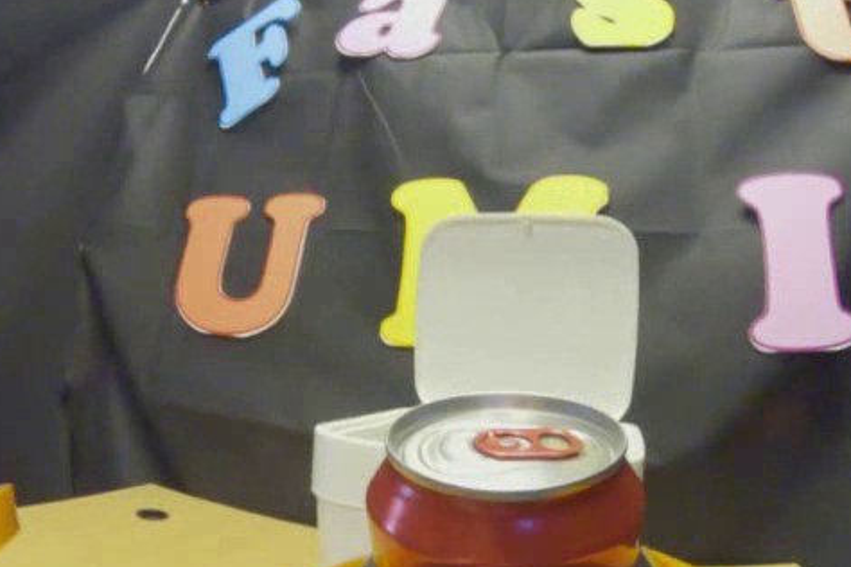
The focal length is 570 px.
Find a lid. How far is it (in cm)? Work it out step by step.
Pixel: (525, 275)
Edges: (418, 306), (638, 319)
Size in pixels = sqrt((638 - 418)^2 + (319 - 306)^2) = 220 px
Actual size ≈ 19.3 cm
Depth = focal length * actual size / size in pixels = 570 * 19.3 / 220 = 50.0 cm
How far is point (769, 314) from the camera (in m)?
0.741
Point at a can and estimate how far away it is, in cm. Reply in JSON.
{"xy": [508, 499], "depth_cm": 9.9}
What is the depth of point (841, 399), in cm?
70.7
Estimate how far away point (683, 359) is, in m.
0.773
